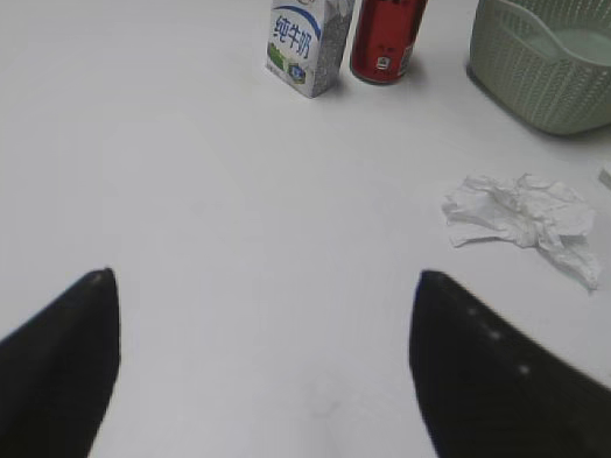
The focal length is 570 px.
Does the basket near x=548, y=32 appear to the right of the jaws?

Yes.

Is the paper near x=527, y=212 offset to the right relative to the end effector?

Yes.

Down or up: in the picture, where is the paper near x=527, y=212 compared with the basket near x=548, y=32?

Down.

